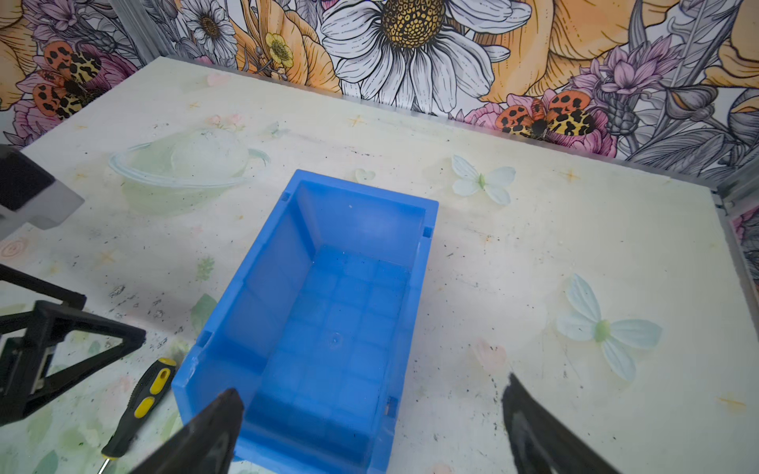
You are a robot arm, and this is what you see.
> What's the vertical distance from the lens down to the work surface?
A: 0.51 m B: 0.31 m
B
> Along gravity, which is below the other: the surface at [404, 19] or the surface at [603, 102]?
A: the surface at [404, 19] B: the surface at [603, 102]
B
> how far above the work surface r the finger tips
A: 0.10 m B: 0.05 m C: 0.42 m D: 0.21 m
D
